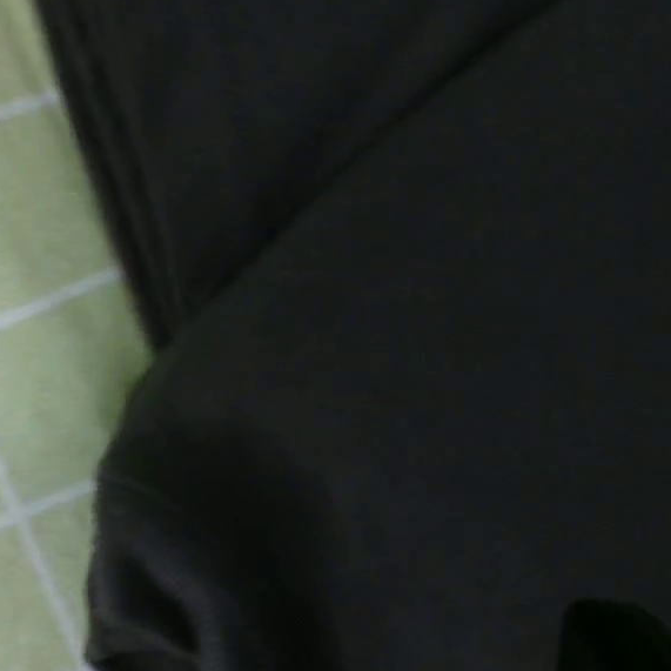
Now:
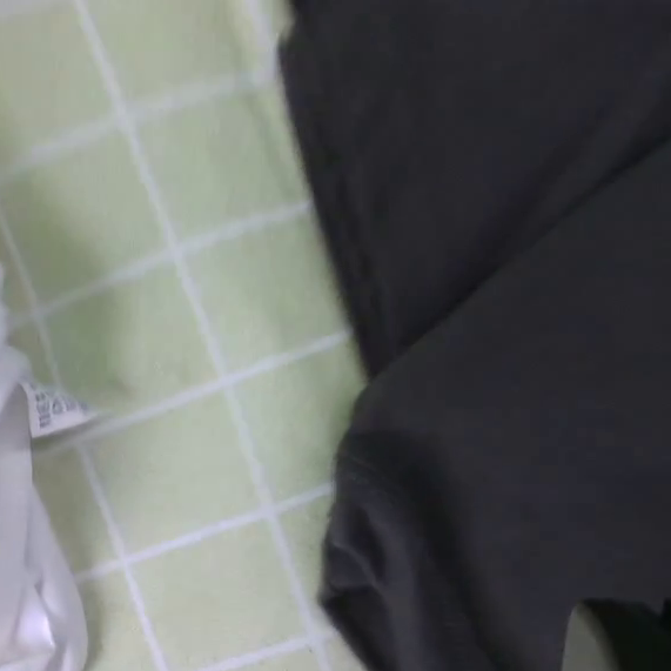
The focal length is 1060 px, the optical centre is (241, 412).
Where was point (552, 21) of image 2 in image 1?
out of view
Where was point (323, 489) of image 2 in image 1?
[91, 486]
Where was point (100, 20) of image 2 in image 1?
out of view
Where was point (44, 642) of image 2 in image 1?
out of view
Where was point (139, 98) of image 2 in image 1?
out of view
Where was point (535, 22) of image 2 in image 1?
out of view
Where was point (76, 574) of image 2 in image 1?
out of view
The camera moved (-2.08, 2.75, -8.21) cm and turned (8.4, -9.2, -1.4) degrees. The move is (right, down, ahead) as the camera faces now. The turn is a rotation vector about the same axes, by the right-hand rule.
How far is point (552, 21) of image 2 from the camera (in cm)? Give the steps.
Same point in image 1: out of view, so can't triangulate
Depth ≈ 29.1 cm
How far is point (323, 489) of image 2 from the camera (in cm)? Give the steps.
Same point in image 1: (91, 486)
Lens distortion: small
Corrected for the turn = (91, 486) rotated by (-8.4, 9.2, 1.4) degrees = (257, 642)
Shift in y = 642 - 489 = 153 px
Pixels from centre = 642 - 412 = 230 px
Depth = (focal length * move down - pixels from centre * move ahead) / shift = (1060 * 2.75 - 230 * (-8.21)) / 153 = (2915 - (-1888.3)) / 153 = 4803.3 / 153 = 31.4 cm
